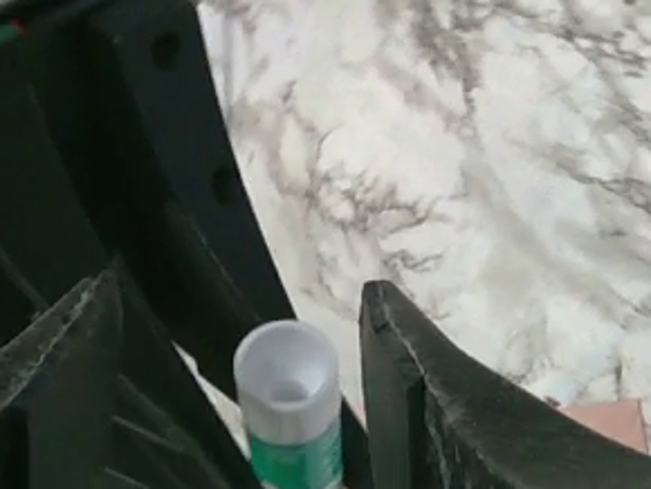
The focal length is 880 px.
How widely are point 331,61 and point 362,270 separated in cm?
14.4

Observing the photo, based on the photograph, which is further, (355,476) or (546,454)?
(355,476)

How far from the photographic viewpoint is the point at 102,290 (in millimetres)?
136

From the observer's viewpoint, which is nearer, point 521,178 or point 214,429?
point 214,429

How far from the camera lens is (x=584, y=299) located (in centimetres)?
42.0

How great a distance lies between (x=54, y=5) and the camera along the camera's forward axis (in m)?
0.179

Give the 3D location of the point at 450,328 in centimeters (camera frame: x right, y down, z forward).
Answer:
(6.3, 4.2, 45.6)

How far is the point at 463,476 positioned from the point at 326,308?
0.435 m

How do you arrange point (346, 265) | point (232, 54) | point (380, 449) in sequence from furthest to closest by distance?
point (232, 54)
point (346, 265)
point (380, 449)

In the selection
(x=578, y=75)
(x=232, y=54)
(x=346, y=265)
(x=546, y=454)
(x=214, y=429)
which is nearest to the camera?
(x=546, y=454)

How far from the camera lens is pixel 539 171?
45.0 centimetres

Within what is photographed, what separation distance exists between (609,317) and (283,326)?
10.95 inches

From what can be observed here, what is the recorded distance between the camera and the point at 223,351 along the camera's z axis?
0.199 m

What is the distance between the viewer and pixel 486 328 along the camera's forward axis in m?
0.445

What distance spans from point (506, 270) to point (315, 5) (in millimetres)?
238

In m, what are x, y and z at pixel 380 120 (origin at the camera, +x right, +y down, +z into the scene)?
(0.032, -0.074, 0.520)

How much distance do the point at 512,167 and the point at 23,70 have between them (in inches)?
13.18

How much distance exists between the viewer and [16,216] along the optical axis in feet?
0.529

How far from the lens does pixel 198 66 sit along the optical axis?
0.180m

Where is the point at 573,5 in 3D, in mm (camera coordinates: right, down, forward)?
(131, -127, 465)

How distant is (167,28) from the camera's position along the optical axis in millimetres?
173

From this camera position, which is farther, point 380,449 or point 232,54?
point 232,54

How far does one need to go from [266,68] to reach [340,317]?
0.190m
